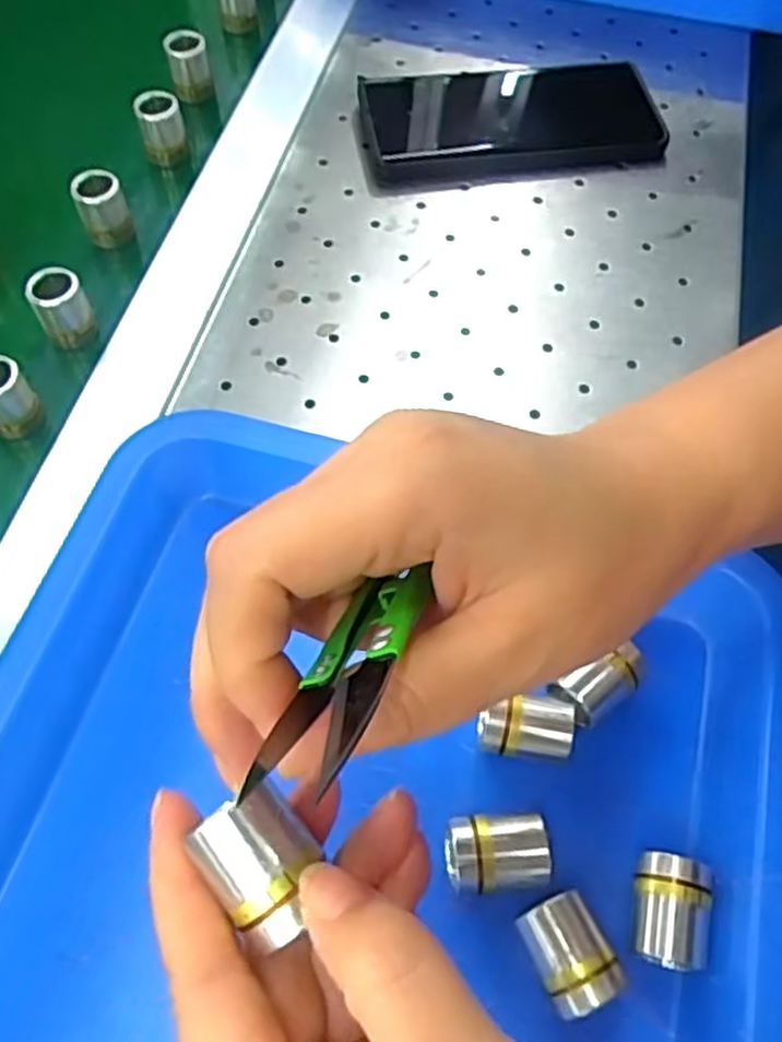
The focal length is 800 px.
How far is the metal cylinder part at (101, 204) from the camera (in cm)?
40.7
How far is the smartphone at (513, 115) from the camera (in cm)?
45.4
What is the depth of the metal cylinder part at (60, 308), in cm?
37.4
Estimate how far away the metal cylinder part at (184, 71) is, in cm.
46.8
